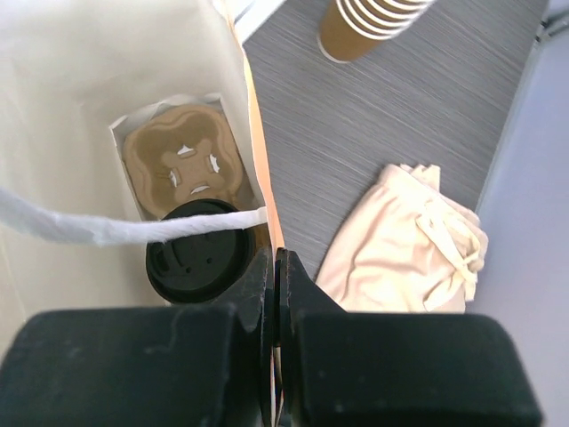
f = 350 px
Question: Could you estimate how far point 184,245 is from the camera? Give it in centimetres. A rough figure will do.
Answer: 23 centimetres from the camera.

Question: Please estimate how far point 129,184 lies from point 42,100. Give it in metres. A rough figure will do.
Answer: Just about 0.10 metres.

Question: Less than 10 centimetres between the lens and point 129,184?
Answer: nope

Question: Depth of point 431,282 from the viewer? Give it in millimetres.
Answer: Looks like 439 millimetres.

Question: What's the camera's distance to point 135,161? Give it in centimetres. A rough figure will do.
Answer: Roughly 30 centimetres.

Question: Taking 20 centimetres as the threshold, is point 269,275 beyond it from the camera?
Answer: nope

